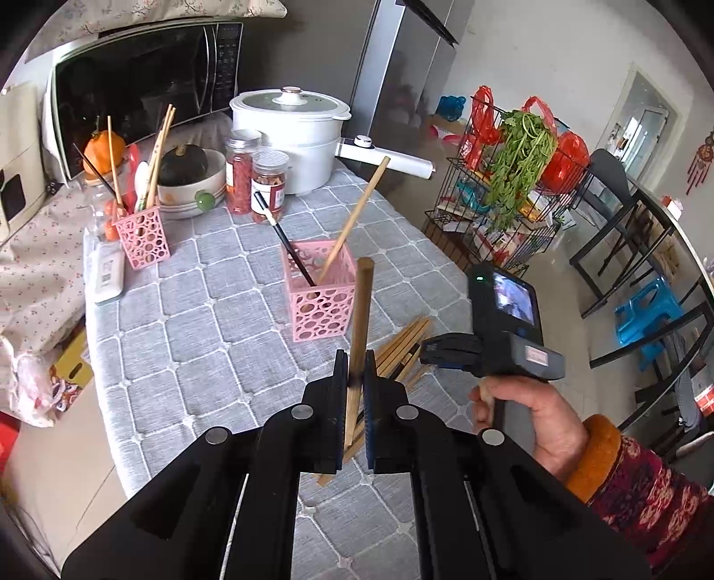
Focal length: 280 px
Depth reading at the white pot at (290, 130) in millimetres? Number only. 392
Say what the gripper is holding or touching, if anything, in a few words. a wooden chopstick
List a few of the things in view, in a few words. microwave, white pot, spice jars, pink baskets, blue stool
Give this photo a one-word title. Chopsticks
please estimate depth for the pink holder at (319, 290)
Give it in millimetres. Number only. 262
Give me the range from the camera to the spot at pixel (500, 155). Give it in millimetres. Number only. 437
